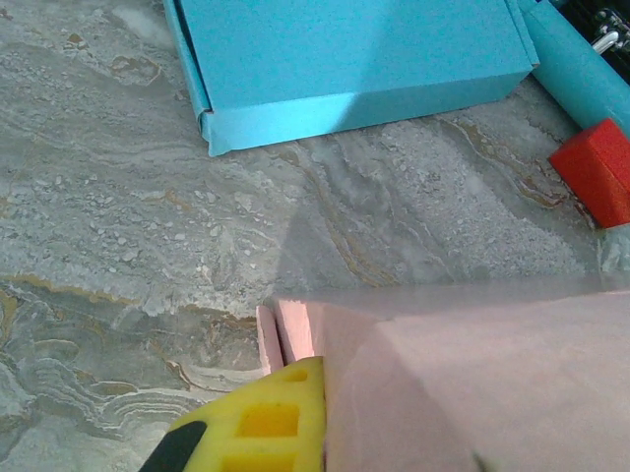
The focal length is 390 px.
What is the depth value of the point at (430, 149)?
About 22.9 centimetres

What's the depth to the point at (486, 144)?
About 24.2 centimetres

Given the point at (389, 175) and the point at (78, 204), return the one farther from the camera.
The point at (389, 175)

Estimate how far from the lens the point at (83, 75) is.
About 18.2 centimetres

